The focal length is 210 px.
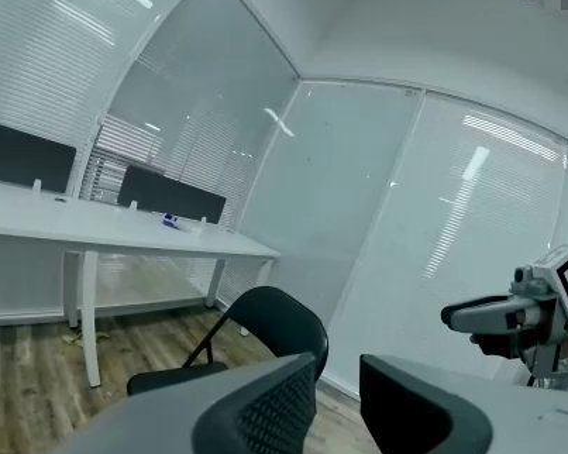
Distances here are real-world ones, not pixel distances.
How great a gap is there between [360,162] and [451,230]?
804 millimetres

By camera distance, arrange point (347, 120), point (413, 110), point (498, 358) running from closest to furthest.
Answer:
point (498, 358) → point (413, 110) → point (347, 120)

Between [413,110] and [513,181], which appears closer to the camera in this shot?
[513,181]

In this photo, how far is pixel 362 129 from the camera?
4.955ft

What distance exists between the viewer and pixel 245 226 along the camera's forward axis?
196.8 centimetres

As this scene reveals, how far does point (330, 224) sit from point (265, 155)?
939 mm

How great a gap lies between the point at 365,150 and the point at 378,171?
20.4 cm

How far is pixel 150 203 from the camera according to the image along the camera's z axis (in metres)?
1.325

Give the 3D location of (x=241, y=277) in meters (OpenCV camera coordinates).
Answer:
(-0.391, 0.446, 1.915)

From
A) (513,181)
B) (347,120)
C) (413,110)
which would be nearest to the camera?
(513,181)

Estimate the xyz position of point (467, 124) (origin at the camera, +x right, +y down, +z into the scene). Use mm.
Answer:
(1233, -782, 1090)

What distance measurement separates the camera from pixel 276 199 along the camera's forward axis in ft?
5.975

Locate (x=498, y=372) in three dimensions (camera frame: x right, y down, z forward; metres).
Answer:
(1.299, 0.907, 0.703)

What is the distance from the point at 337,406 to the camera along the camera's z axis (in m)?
1.066

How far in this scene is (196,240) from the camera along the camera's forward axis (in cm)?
116.9

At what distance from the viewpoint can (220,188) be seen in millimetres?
1772

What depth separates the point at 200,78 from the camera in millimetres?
1314

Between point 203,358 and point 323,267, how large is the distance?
3.375 feet

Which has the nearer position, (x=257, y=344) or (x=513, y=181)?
(x=513, y=181)

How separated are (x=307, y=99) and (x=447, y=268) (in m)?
1.839

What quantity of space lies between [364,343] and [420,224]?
89.3 cm

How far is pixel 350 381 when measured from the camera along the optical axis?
1.222 meters

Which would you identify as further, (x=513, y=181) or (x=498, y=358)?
(x=513, y=181)
